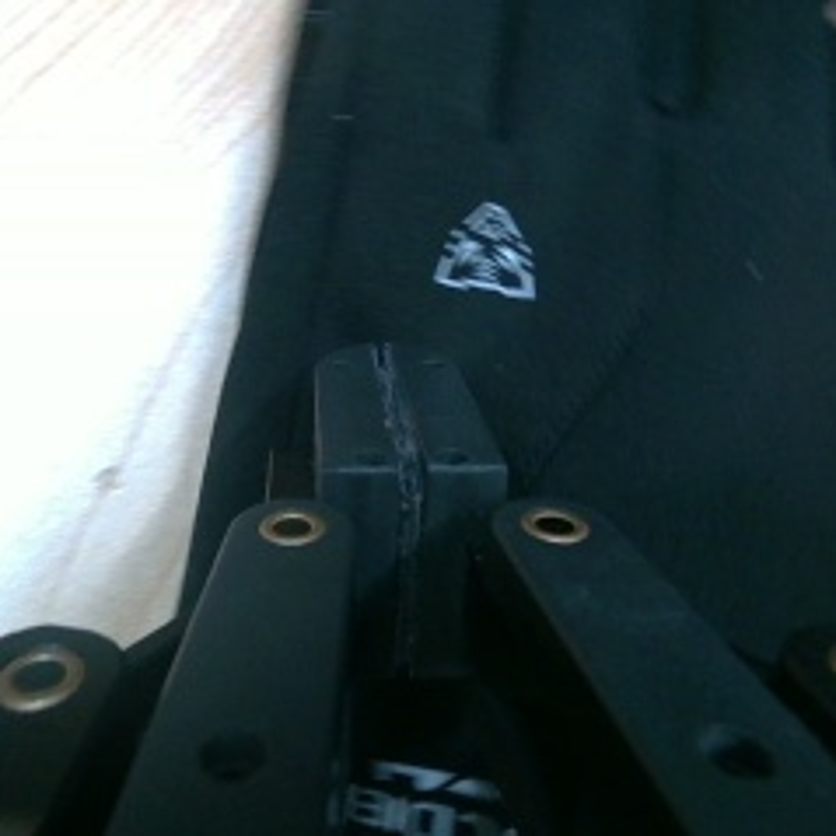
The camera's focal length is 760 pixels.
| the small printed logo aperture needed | 1.4 cm |
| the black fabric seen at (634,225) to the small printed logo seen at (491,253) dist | 3.1 cm |
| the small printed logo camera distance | 12.3 cm |
